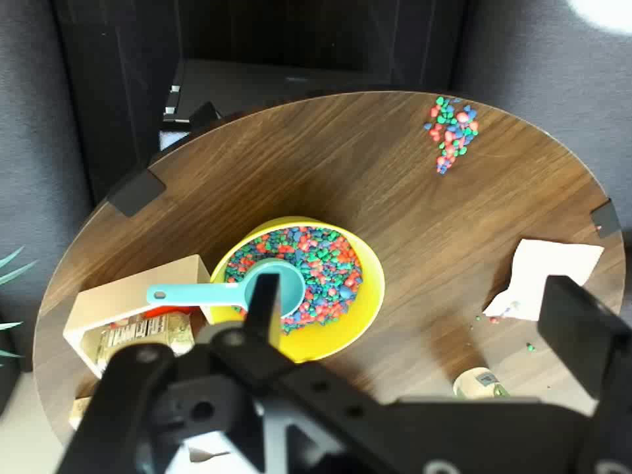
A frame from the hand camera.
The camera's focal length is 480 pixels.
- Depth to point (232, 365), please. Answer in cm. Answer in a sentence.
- Seen from the camera, point (232, 365) lies at a depth of 10.5 cm.
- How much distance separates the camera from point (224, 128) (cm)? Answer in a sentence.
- The depth of point (224, 128) is 43.9 cm.
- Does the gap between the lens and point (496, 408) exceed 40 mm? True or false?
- True.
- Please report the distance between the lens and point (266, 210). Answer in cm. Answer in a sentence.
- The depth of point (266, 210) is 49.2 cm.
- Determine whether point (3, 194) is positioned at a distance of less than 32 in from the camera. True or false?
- False.
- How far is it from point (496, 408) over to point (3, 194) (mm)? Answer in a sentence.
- The real-world distance between point (496, 408) and point (3, 194) is approximately 1247 mm.
